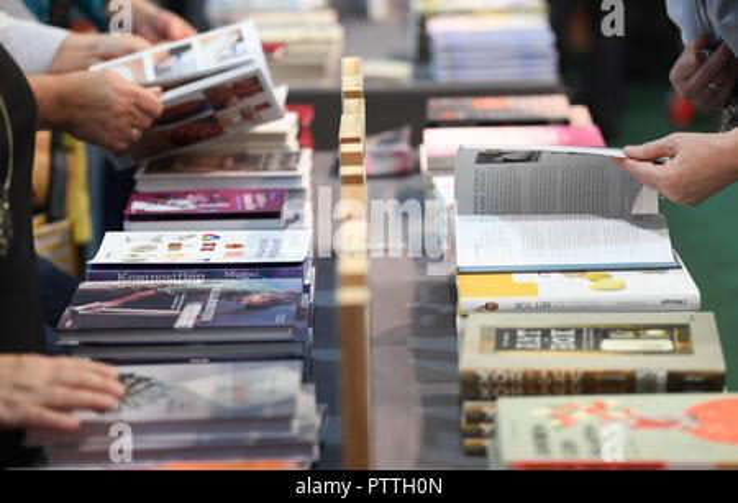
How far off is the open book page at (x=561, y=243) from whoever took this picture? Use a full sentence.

The open book page at (x=561, y=243) sits 1.53 m from the camera.

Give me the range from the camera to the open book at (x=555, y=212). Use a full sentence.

From the viewpoint of this photo, the open book at (x=555, y=212) is 1.58 m away.

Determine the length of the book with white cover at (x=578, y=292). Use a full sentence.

The estimate for the length of the book with white cover at (x=578, y=292) is 0.23 m.

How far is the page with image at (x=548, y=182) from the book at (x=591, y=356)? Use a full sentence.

From the page with image at (x=548, y=182) to the book at (x=591, y=356) it is 0.29 m.

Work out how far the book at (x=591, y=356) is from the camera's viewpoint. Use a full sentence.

The image puts the book at (x=591, y=356) at a depth of 1.32 m.

